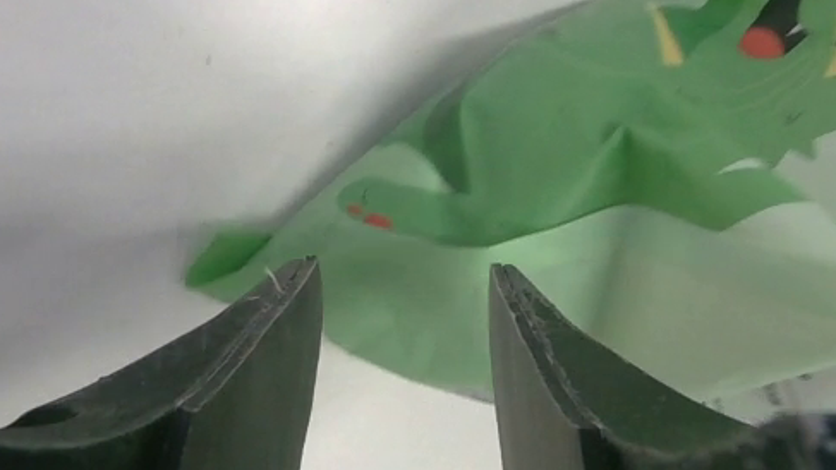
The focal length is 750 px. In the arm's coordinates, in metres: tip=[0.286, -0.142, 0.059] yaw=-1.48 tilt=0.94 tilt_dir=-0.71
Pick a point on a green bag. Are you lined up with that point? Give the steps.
Green bag: at (797, 160)
Going straight down, the gripper lands at: (307, 230)
Offset right in the picture ≈ 0.079 m
Offset up in the picture ≈ 0.017 m
Picture right, in the arm's axes = (cos(yaw), sin(yaw)) = (cos(-1.48), sin(-1.48)) = (0.091, -0.996)
Picture up, in the arm's axes = (-sin(yaw), cos(yaw)) = (0.996, 0.091)
Move = offset right × picture right + offset up × picture up = 0.079 × (0.091, -0.996) + 0.017 × (0.996, 0.091) = (0.024, -0.077) m
New position = tip + move = (0.286, -0.142) + (0.024, -0.077) = (0.310, -0.219) m
Length of the move = √(0.024² + (-0.077)²) = 0.081 m
Lined up (within 0.02 m)? 0.081 ≥ 0.02, so no
